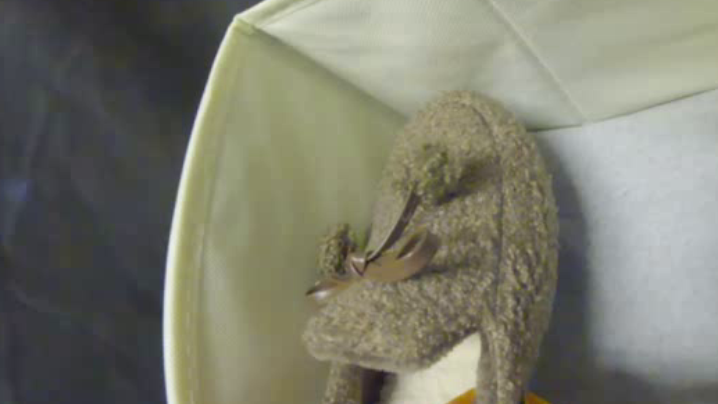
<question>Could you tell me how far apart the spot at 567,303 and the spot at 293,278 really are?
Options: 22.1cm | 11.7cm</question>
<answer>11.7cm</answer>
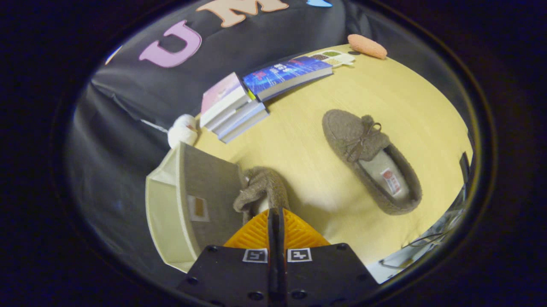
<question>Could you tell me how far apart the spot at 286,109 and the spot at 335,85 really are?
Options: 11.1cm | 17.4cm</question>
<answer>17.4cm</answer>
